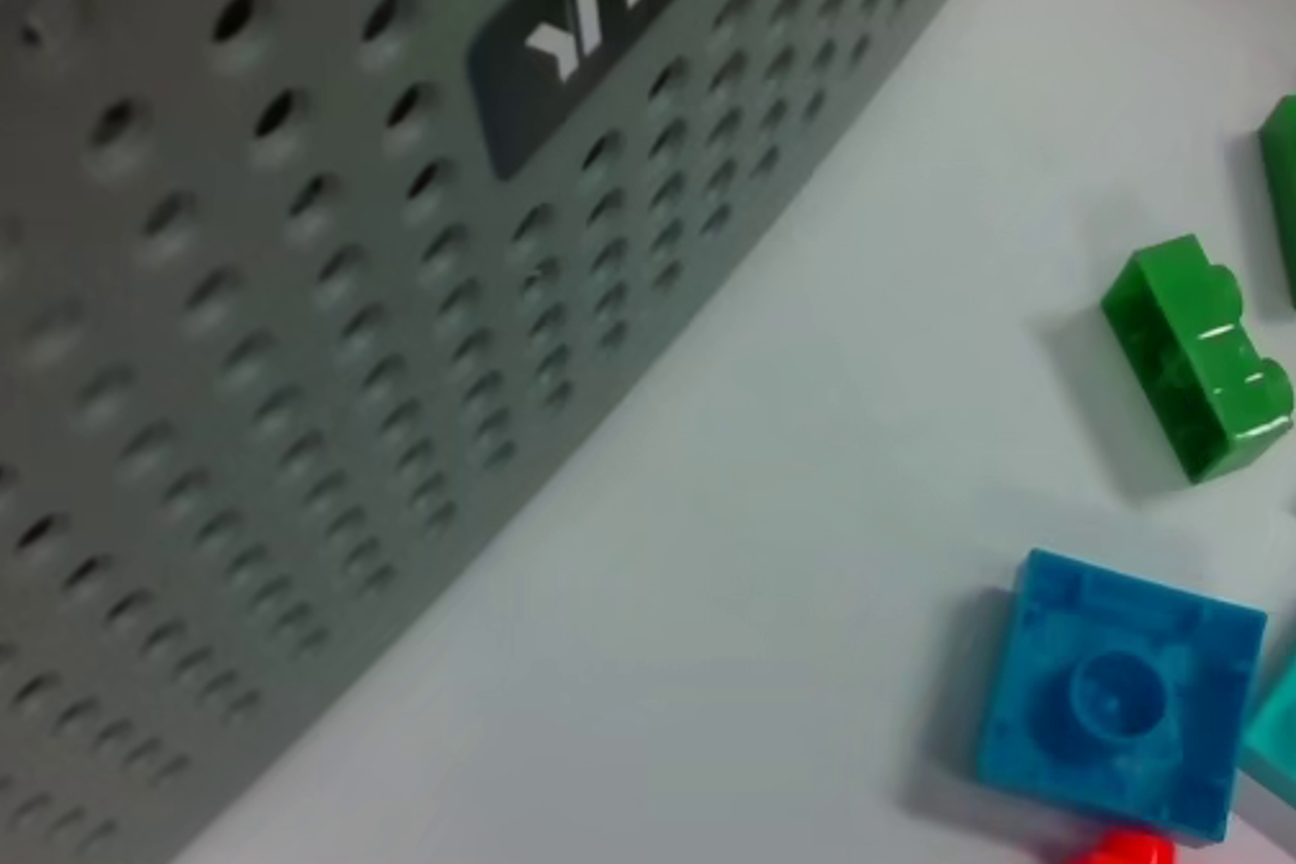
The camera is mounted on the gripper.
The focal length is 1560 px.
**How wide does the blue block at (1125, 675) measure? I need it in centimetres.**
About 3.1 centimetres across.

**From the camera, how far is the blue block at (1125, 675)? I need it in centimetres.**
Approximately 20.3 centimetres.

